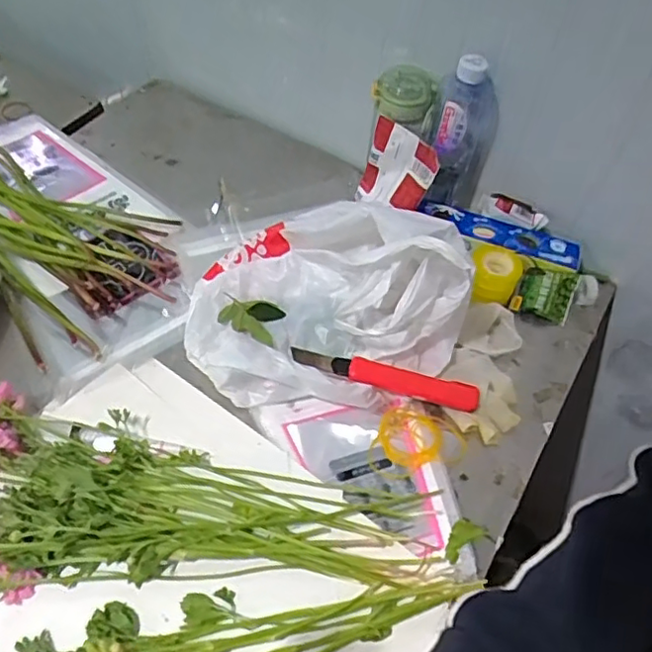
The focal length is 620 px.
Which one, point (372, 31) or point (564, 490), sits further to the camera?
point (564, 490)

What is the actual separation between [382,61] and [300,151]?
0.198 metres

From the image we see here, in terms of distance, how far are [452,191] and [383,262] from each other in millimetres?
280

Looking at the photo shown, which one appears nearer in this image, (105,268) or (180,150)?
(105,268)

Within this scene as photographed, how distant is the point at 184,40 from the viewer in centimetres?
114.1

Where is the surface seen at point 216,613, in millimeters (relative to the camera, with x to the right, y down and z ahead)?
(-95, 250, 540)

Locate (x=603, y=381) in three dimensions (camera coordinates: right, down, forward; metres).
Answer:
(0.451, 0.090, 0.998)

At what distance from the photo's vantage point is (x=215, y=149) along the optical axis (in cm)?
93.4

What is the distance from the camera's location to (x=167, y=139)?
93.5 centimetres

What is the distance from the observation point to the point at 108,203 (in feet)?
2.869

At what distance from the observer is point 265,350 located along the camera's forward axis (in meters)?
0.660

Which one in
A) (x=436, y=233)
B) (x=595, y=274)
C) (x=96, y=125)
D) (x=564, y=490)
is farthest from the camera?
(x=564, y=490)

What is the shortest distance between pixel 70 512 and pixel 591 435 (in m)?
0.885

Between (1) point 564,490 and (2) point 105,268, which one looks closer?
(2) point 105,268

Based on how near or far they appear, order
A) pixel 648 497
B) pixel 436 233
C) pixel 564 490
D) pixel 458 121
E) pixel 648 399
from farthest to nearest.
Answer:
1. pixel 564 490
2. pixel 648 399
3. pixel 458 121
4. pixel 436 233
5. pixel 648 497

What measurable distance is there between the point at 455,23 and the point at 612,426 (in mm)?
677

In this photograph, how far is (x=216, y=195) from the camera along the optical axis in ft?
2.908

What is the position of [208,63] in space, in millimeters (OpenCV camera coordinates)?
(-227, -506, 1182)

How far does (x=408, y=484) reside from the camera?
0.627 meters

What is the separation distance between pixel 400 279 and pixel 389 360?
9.6cm

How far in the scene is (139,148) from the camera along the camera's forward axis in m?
0.952

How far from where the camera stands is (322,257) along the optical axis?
2.264 ft

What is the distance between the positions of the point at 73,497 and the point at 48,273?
321 mm
